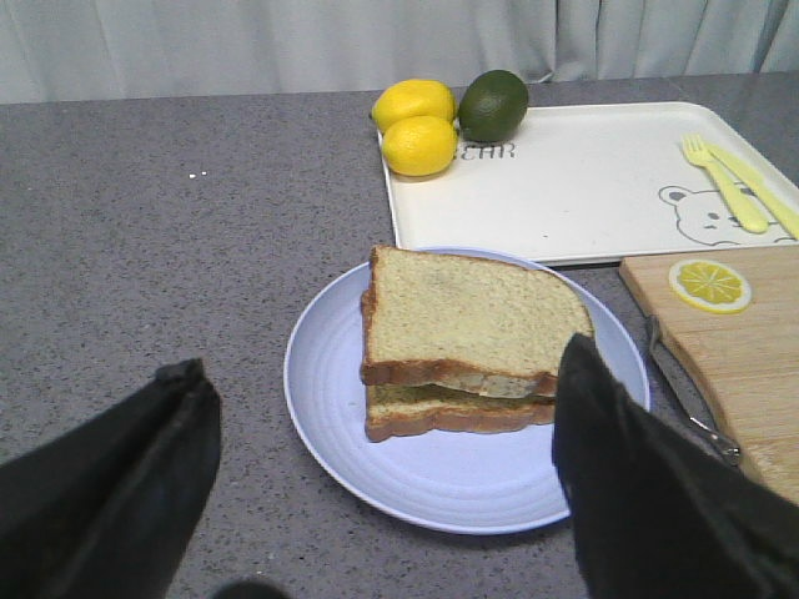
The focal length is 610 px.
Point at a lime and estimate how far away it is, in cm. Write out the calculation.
Pixel: (493, 105)
Edges: (493, 70), (493, 141)
Apparent span = 141 - 70 = 71 px
True span ≈ 7.3 cm
Distance = focal length * true span / apparent span = 610 * 7.3 / 71 = 62.7 cm
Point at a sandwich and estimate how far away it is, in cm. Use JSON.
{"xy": [460, 376], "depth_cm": 34.6}
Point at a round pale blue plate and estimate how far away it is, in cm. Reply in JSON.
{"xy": [376, 482], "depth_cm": 34.2}
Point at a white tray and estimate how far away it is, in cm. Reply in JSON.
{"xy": [561, 189], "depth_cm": 58.8}
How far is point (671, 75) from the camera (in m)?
0.800
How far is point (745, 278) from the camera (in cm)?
46.7
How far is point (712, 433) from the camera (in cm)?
37.2
